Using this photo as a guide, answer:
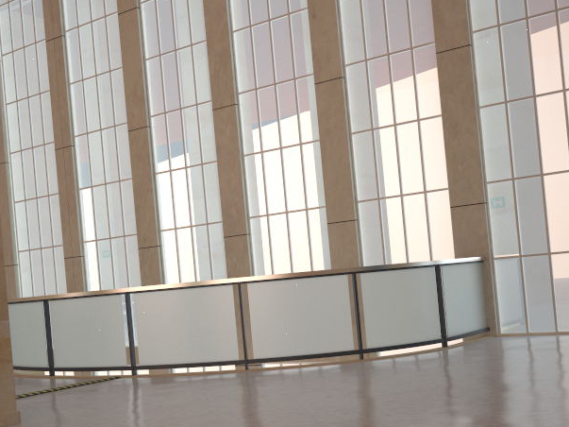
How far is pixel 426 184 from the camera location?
64.3 feet

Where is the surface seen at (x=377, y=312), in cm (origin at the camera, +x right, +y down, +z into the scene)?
(178, 189, 1596)

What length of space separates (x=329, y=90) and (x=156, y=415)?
11795 millimetres

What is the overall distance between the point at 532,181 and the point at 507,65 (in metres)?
2.59

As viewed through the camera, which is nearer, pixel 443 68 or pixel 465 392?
pixel 465 392

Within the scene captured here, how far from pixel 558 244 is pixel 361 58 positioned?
648 cm

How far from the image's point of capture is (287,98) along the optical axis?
71.6 feet

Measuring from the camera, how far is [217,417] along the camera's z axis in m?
10.4

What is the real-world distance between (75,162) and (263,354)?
42.9 feet

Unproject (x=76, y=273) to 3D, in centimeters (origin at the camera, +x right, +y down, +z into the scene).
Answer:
(-657, 189, 2609)

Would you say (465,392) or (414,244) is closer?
(465,392)

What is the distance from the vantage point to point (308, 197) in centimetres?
2141

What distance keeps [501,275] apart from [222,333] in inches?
261

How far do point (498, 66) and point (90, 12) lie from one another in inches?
524

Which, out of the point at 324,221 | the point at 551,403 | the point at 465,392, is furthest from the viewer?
the point at 324,221

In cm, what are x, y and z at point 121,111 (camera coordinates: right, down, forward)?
(-493, -308, 2523)

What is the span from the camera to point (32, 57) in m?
27.6

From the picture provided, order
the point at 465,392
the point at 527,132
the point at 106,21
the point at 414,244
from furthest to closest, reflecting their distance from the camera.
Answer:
the point at 106,21
the point at 414,244
the point at 527,132
the point at 465,392

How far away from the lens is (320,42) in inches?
831

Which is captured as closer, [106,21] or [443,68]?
[443,68]

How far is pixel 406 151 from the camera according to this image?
1990 cm

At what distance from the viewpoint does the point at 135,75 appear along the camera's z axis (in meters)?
24.7

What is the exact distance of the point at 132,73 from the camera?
24761 mm
